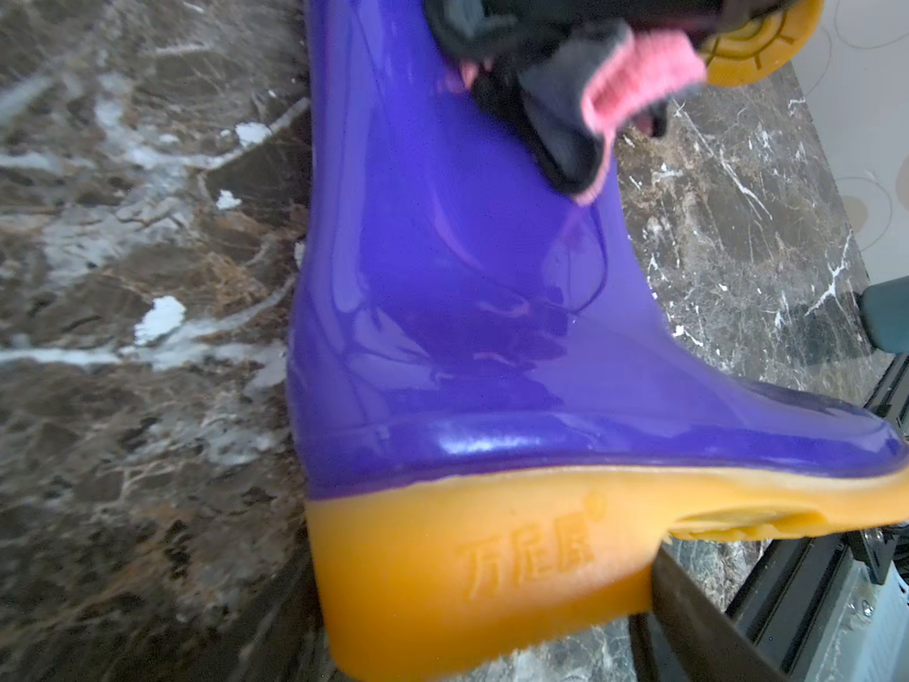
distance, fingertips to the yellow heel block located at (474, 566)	3.5 cm
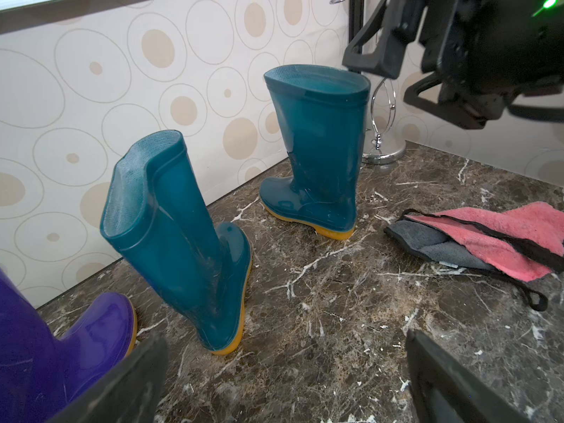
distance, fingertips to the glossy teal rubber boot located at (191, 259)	17.5 cm
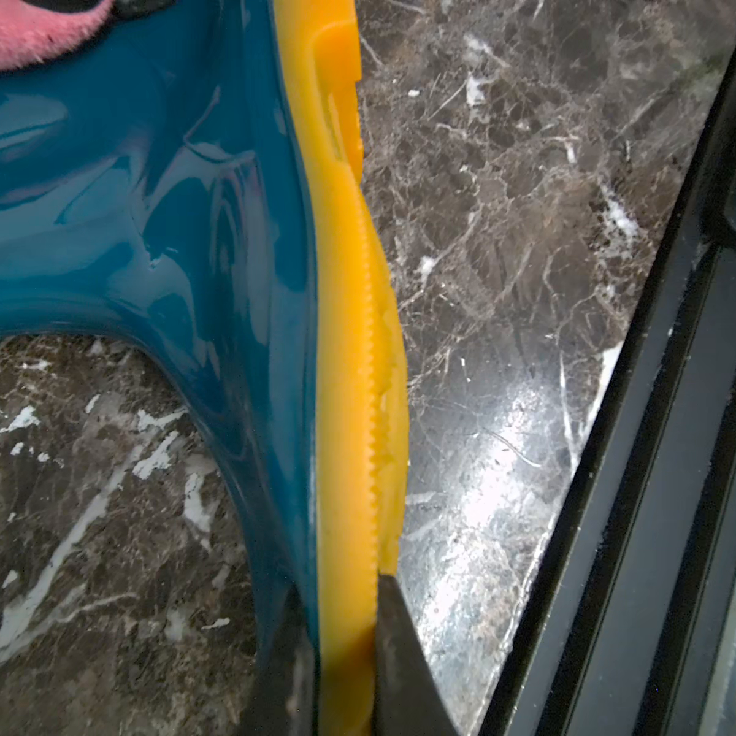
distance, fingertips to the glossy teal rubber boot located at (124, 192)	16.1 cm
